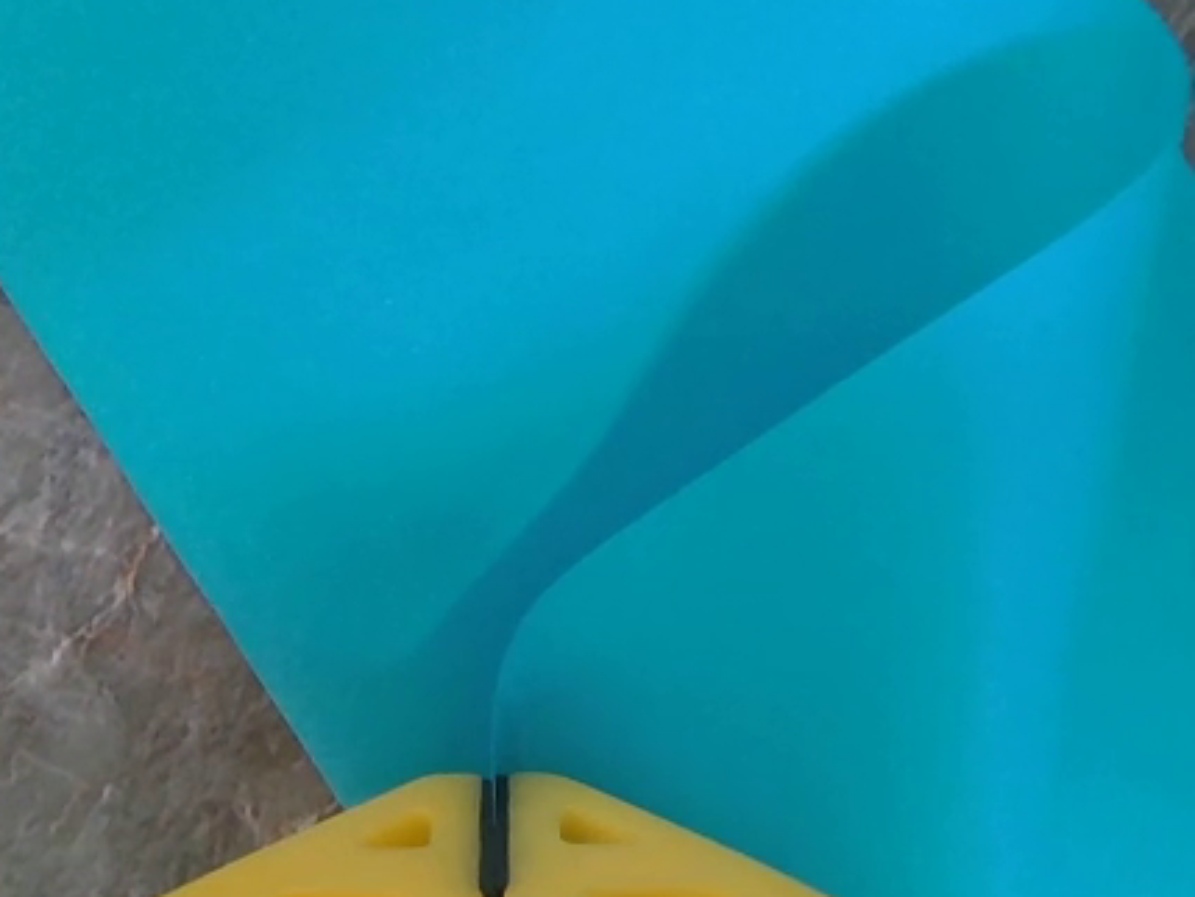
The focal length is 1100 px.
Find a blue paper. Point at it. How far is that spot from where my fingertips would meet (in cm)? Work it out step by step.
Where the fingertips would meet: at (493, 834), depth ≈ 9.4 cm
Blue paper: at (608, 232), depth ≈ 9.5 cm
Ahead = object depth − fingertip depth = 9.5 − 9.4 = 0.1 cm
Right of the fingertips ≈ 1.0 cm
Down from the fingertips ≈ -5.2 cm
Total distance = √(ahead² + right² + down²) = √(0.1² + 1.0² + (-5.2)²) = 5.3 cm
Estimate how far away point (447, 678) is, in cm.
9.5
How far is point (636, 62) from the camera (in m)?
0.095
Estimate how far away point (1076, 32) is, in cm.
9.7
